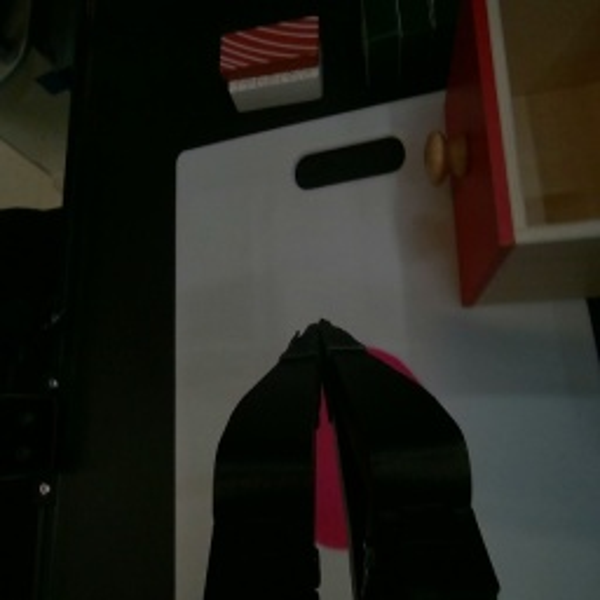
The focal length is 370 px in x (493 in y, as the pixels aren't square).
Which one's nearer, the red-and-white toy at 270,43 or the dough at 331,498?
the dough

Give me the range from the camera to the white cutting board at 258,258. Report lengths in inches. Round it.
10 inches

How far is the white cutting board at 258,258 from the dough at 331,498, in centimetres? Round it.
13 centimetres

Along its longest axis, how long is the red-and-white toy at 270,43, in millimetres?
71 millimetres

